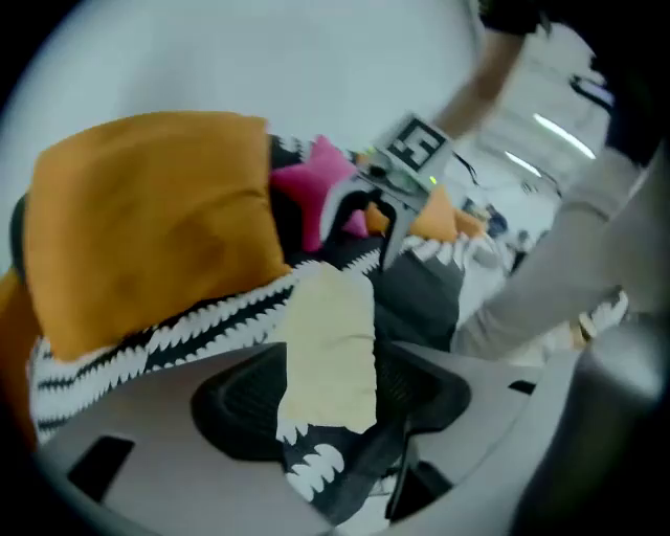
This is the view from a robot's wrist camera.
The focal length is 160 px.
From where this photo was taken, how far away is pixel (444, 164)? (Unit: metres) Format: JSON

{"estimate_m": 0.135}

From where the camera is, is pixel (373, 238) the more distant one compared to pixel (366, 176)? Format: JSON

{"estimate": true}

Any idea how far pixel (277, 190) is from pixel (362, 227)? (Unit: metres) Format: JSON

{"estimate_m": 0.280}

Is the distance from the camera to pixel (362, 227) greater than the distance to pixel (277, 190)? Format: JSON

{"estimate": true}

Looking at this photo, what's the depth of pixel (422, 251)? (Unit: metres) Format: JSON

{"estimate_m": 0.478}

